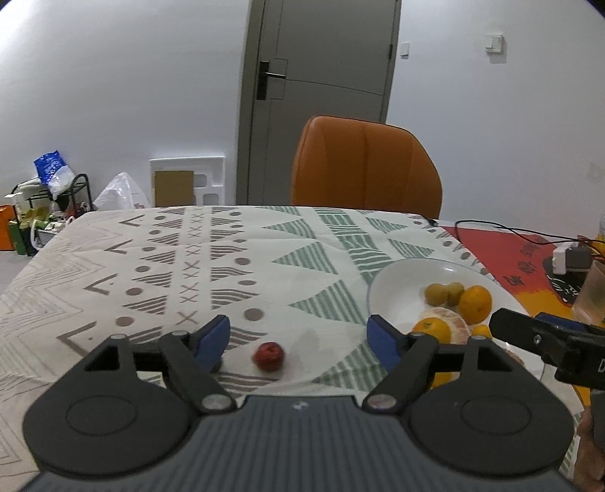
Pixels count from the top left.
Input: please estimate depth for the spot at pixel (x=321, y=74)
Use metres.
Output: 1.40
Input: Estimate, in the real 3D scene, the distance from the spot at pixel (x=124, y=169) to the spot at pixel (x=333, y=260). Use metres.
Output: 1.65
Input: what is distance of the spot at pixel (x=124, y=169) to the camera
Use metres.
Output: 1.45
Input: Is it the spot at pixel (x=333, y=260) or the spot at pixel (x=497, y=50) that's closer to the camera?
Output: spot at pixel (x=333, y=260)
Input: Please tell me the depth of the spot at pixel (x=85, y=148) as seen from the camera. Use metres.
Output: 1.30
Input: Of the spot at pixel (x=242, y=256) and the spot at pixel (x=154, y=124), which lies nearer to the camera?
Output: spot at pixel (x=242, y=256)
